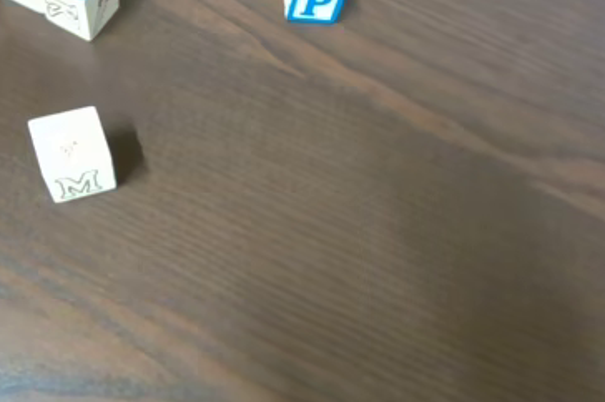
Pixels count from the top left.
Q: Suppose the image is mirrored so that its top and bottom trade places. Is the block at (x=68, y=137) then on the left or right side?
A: Left
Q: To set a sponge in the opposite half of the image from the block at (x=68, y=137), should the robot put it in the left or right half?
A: Right
